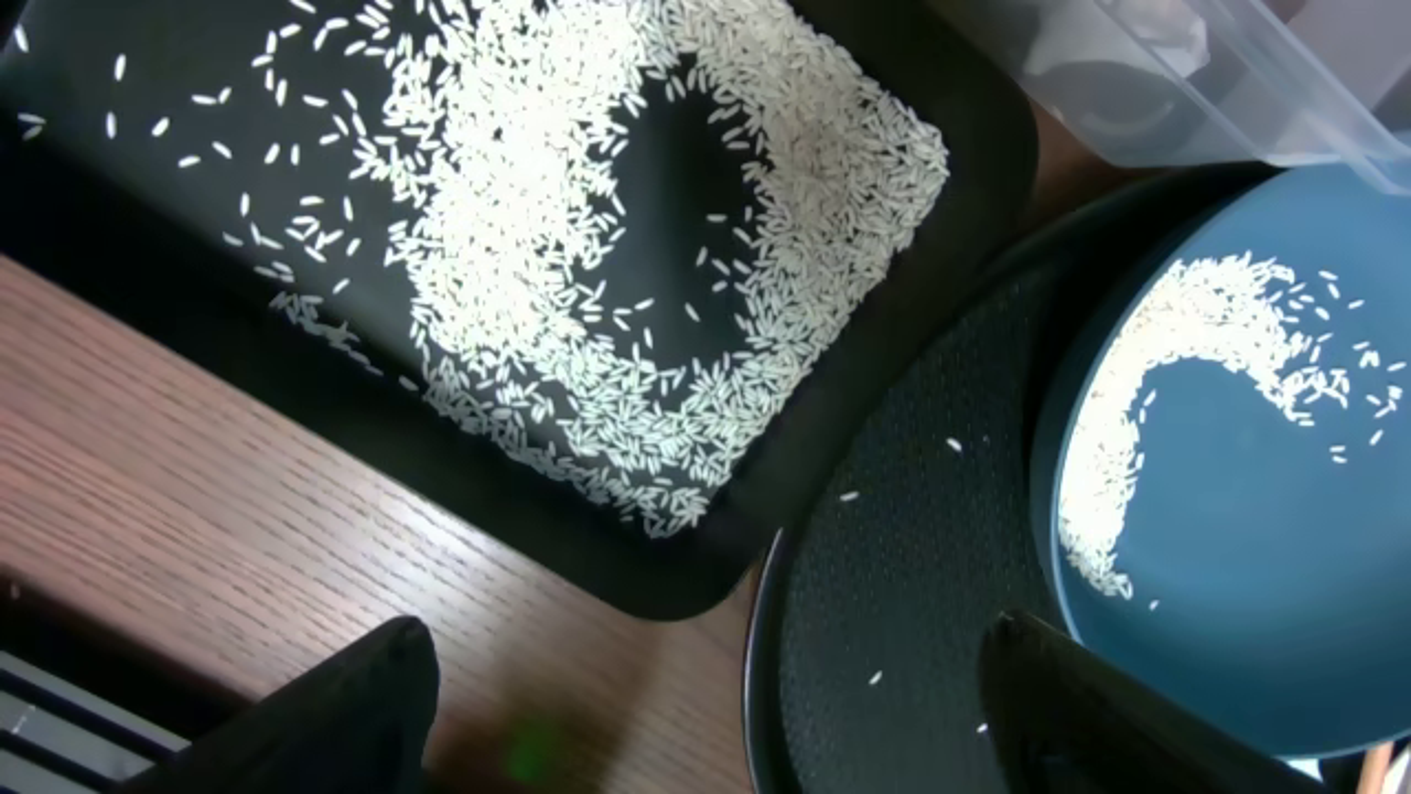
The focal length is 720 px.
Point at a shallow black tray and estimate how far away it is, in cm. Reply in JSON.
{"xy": [660, 232], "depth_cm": 23.3}
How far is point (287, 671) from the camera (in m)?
0.260
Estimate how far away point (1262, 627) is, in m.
0.274
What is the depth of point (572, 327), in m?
0.237
